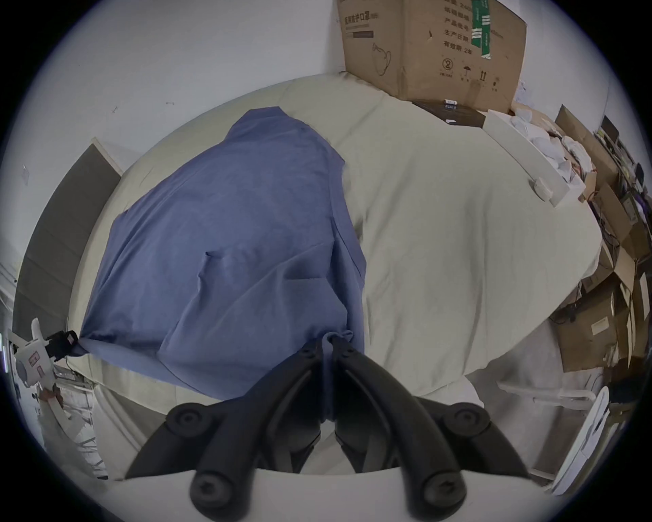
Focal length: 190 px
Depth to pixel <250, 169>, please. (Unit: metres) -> 0.289 metres
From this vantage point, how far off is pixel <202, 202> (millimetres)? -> 271 millimetres
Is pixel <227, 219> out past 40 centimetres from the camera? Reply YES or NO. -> NO
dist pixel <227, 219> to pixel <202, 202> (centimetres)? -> 8.5 centimetres
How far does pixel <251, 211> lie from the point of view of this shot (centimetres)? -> 24.2 centimetres
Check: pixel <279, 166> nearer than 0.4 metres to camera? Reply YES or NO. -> YES
